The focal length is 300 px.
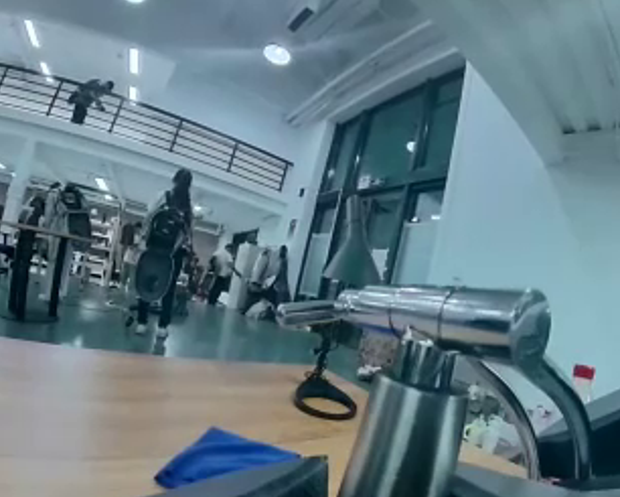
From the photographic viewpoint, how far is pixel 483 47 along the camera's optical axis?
1565 mm

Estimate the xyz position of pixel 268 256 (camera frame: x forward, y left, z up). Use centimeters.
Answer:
(570.6, 76.4, -14.0)

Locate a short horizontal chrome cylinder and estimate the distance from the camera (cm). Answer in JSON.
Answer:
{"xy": [442, 313], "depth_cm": 7.0}

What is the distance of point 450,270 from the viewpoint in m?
2.95

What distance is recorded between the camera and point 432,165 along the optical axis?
12.668 feet

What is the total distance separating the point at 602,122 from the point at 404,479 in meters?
3.21

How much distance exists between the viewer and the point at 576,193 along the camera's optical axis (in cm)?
207.9

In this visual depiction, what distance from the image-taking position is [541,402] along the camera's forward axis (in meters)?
1.77

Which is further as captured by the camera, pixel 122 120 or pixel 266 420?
pixel 122 120

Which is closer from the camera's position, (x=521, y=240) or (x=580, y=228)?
(x=580, y=228)

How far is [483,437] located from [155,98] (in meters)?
6.69

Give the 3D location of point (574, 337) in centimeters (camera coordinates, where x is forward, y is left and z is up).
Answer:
(178.0, -206.5, -62.6)

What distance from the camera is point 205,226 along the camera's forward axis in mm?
6414

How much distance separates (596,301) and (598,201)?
2.815ft

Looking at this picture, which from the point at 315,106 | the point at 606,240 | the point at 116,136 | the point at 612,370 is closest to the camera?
the point at 612,370

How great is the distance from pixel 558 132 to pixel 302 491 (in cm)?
322.5

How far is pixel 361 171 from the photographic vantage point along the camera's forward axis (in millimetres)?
5095

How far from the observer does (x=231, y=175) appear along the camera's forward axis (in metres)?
5.95
